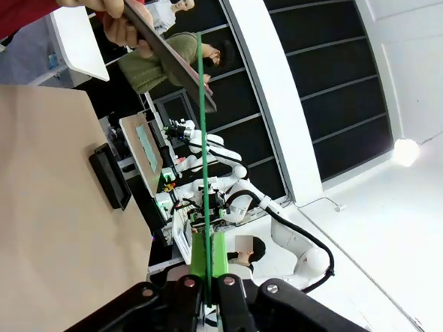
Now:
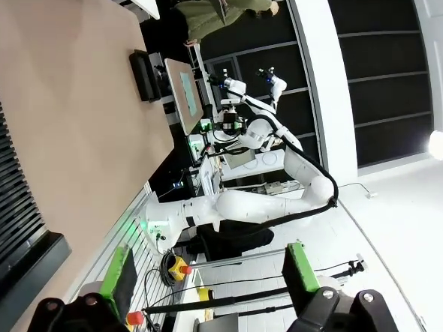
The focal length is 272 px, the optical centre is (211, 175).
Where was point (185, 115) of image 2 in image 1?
[148, 174]
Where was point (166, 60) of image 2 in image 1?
[120, 121]
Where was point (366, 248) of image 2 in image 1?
[346, 263]
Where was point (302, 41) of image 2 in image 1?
[250, 67]
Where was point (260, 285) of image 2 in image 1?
hidden
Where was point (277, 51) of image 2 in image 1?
[226, 80]
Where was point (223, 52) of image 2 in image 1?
[172, 90]
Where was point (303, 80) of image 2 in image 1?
[255, 105]
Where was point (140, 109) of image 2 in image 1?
[114, 221]
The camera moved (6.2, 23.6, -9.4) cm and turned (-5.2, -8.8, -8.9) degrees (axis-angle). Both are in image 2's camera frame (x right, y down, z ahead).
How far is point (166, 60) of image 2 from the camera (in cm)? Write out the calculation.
Same point in image 1: (120, 121)
Lens distortion: too large to triangulate
Depth ≈ 173.6 cm
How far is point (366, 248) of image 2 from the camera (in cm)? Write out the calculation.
Same point in image 1: (346, 263)
Lens distortion: too large to triangulate
Depth ≈ 316.0 cm
